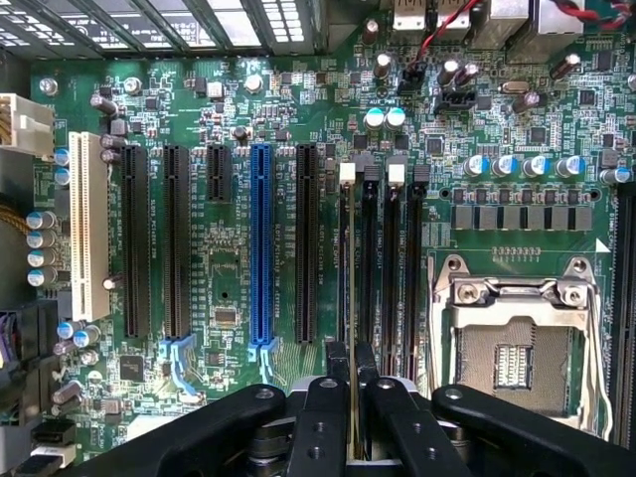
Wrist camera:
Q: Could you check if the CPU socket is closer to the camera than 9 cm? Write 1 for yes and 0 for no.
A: 0
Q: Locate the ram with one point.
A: (350, 267)
